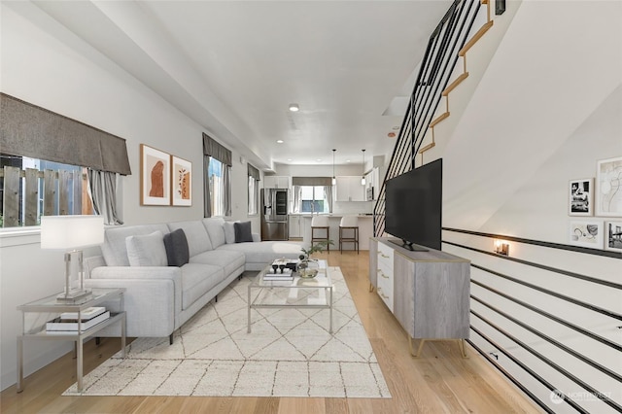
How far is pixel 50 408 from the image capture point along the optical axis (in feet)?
5.46

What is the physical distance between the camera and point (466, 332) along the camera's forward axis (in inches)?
87.2

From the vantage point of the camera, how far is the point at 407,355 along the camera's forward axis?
7.47 ft

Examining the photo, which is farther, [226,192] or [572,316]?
[226,192]

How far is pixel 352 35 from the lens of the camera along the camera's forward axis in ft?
9.11

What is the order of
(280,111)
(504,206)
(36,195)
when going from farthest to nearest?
1. (280,111)
2. (504,206)
3. (36,195)

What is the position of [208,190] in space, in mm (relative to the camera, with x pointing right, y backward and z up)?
(-1876, -5227, 293)

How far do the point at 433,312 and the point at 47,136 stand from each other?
322 centimetres

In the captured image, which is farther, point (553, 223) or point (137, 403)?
point (553, 223)

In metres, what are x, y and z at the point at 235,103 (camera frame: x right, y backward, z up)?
(-1.21, -4.58, 1.66)

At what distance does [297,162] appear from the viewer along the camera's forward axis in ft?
33.3

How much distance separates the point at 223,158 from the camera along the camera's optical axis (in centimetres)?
587

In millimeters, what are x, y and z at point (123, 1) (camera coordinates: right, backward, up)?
(-1471, -2246, 1616)

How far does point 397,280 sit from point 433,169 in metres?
1.04

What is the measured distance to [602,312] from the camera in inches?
43.8

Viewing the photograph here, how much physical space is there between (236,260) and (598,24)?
395 centimetres

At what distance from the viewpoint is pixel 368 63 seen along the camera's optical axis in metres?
3.30

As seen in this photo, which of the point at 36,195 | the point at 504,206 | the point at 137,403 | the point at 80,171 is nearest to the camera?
the point at 137,403

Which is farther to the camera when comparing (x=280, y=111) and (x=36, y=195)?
(x=280, y=111)

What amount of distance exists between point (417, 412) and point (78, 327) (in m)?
2.17

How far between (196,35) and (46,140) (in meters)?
1.60

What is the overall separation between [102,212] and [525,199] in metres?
4.85

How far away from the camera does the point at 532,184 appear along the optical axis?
140 inches
